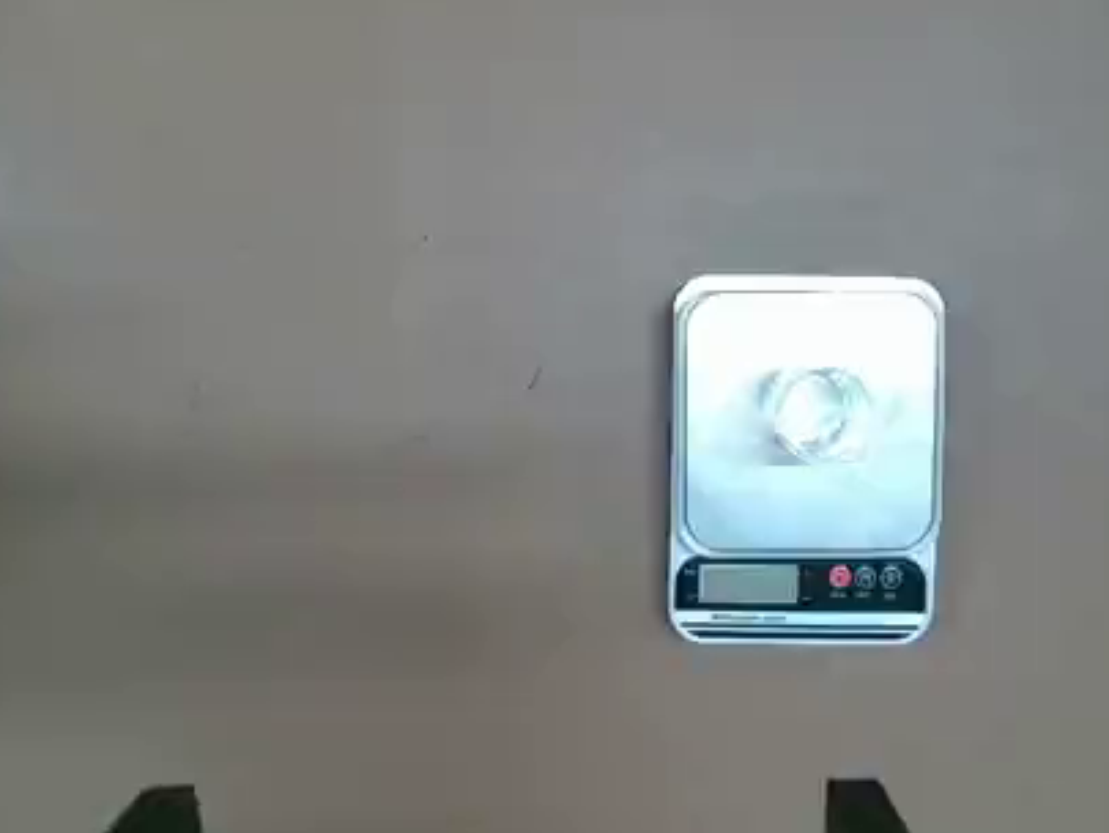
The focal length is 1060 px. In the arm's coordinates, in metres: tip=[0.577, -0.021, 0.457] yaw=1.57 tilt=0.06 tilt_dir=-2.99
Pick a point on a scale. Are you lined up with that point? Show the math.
Scale: pixel (806, 423)
Where the gripper would land: (576, 466)
Gap right in the image ≈ 0.122 m
Gap up in the image ≈ 0.026 m
Image right, in the arm's axes = (cos(yaw), sin(yaw)) = (cos(1.57), sin(1.57)) = (0.001, 1.000)
Image up, in the arm's axes = (-sin(yaw), cos(yaw)) = (-1.000, 0.001)
Move = gap right · image right + gap up · image up = 0.122 · (0.001, 1.000) + 0.026 · (-1.000, 0.001) = (-0.026, 0.122) m
New position = tip + move = (0.577, -0.021) + (-0.026, 0.122) = (0.551, 0.101) m
Distance to move = √((-0.026)² + 0.122²) = 0.125 m
Lined up (within 0.02 m)? 0.125 ≥ 0.02, so no
